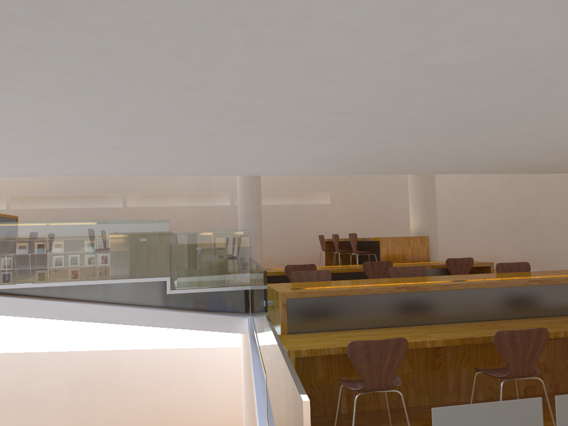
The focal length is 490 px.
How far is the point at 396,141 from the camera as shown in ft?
4.08

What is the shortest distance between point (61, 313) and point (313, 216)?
5.90 metres

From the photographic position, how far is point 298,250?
1067cm

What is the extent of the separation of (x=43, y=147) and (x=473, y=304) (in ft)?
11.8

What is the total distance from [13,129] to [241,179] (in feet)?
25.3

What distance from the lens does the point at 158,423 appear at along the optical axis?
994 centimetres

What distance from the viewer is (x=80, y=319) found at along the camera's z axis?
6166mm

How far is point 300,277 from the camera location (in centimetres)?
462

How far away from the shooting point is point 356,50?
628 millimetres

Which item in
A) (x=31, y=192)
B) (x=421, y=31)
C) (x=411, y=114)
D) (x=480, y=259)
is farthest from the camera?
(x=31, y=192)

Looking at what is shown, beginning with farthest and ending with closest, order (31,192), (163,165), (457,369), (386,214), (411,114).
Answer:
(386,214), (31,192), (457,369), (163,165), (411,114)

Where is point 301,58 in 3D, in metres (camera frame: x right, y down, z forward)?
(0.02, -0.20, 0.65)

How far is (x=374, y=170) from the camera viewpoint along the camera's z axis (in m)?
1.76

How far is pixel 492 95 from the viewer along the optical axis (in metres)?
0.85

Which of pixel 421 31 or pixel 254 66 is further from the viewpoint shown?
pixel 254 66

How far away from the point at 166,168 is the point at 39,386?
386 inches

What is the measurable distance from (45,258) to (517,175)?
7.14 metres

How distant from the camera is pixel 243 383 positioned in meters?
8.55

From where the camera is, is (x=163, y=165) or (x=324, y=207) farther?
(x=324, y=207)

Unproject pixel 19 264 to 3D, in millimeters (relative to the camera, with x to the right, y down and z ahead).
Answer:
(-3255, 639, 6057)

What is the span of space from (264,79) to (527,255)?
8139 mm

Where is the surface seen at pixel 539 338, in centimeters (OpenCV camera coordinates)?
(164, 80, 317)

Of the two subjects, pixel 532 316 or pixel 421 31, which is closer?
pixel 421 31
